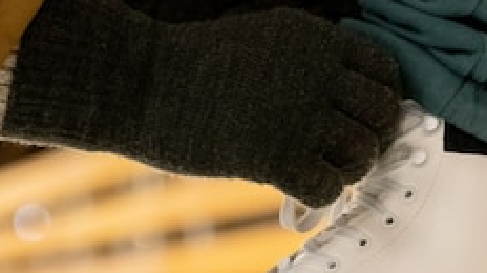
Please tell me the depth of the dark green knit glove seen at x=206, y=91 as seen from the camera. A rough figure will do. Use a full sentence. The camera is separated from the dark green knit glove seen at x=206, y=91 by 4 ft.
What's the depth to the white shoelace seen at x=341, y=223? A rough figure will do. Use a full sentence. From the look of it, the white shoelace seen at x=341, y=223 is 4 ft from the camera.
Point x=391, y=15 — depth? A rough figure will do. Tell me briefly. The depth at point x=391, y=15 is 4 ft.
